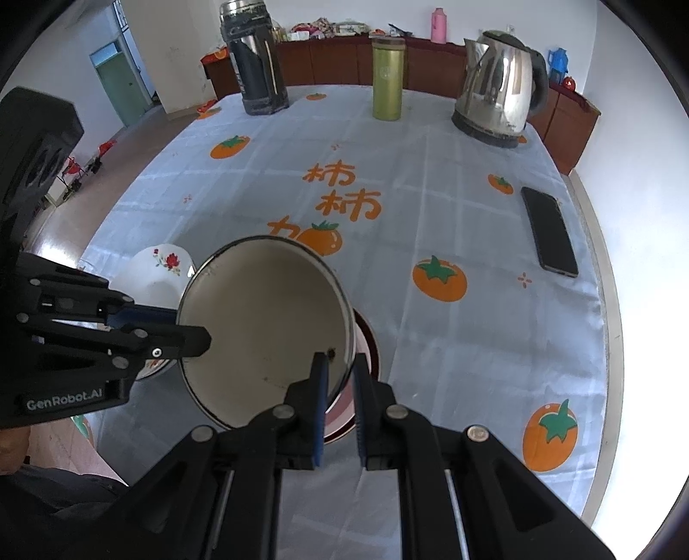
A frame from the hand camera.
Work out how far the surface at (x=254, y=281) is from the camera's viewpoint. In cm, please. The camera is 15.0 cm from the surface at (x=254, y=281).
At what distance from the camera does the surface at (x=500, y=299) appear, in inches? About 10.2 in.
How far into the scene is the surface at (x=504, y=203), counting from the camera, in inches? Maybe 12.8 in.
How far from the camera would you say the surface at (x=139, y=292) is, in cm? It's 28.8 cm away.
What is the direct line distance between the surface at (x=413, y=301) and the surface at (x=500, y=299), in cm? The distance is about 10.6 cm.
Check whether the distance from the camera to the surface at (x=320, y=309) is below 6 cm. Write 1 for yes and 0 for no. 0
